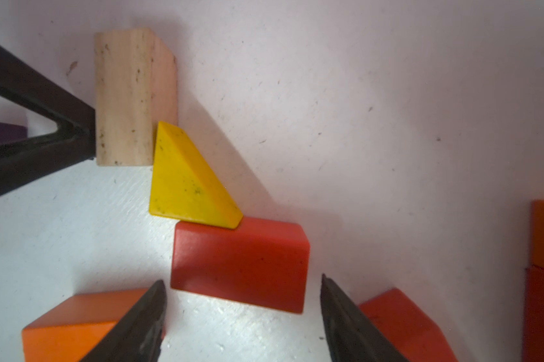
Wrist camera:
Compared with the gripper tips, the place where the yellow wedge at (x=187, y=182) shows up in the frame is higher.
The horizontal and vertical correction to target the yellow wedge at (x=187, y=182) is 2.8 cm to the left and 3.8 cm up.
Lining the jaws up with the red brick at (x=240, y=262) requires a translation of 0.3 cm to the left and 1.0 cm up.
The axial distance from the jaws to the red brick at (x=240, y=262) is 0.5 cm.
